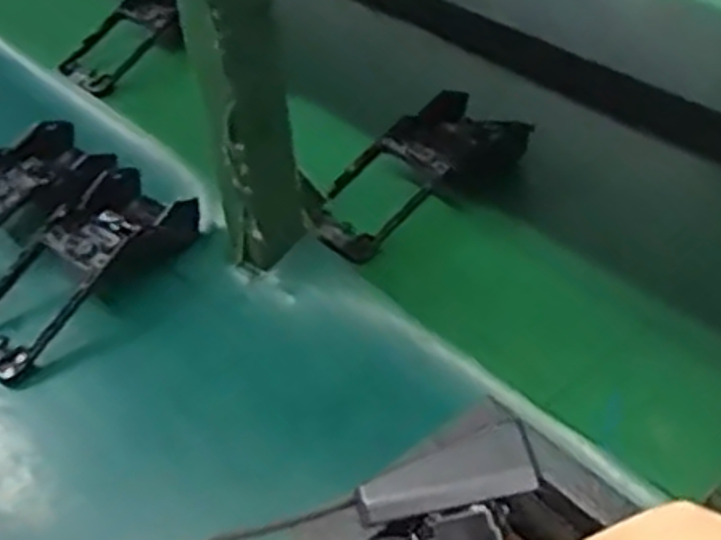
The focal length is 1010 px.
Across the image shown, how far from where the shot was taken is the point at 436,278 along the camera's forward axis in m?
0.713

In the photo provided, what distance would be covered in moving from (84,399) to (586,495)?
1.161ft

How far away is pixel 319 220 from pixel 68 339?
20.0 cm

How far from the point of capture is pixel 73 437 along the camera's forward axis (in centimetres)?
65.3

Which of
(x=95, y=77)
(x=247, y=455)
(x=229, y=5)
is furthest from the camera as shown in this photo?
(x=95, y=77)

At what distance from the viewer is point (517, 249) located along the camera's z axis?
718 mm

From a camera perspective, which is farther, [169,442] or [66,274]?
[66,274]

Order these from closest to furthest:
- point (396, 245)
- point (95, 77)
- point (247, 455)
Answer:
point (247, 455), point (396, 245), point (95, 77)

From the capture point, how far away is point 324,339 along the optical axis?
2.192 feet

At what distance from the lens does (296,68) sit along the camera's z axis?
3.768 feet

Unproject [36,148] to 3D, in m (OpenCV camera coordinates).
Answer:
(-0.262, -0.098, 0.817)

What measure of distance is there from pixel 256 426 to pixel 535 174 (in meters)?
0.296

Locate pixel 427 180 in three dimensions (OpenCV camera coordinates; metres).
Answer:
(0.049, -0.065, 0.743)

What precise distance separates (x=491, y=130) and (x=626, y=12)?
0.511 meters

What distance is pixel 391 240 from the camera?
73.5 cm

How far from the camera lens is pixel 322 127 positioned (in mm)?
981

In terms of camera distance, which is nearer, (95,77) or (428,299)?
(428,299)

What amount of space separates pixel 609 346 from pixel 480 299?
9.4 centimetres

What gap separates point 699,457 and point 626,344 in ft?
0.337

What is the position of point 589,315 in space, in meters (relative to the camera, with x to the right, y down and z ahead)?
(0.151, 0.030, 0.670)

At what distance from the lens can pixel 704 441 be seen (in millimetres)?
577

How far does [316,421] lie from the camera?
64.0 cm
